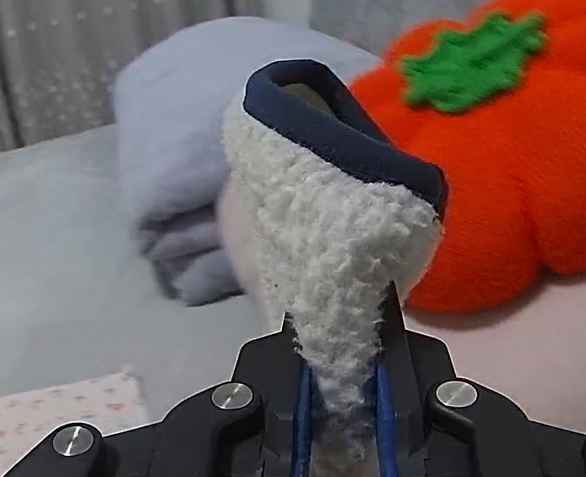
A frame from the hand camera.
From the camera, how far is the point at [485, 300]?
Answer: ~269 millimetres
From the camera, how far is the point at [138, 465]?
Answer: ~73 millimetres
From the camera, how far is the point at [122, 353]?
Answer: ~574 millimetres
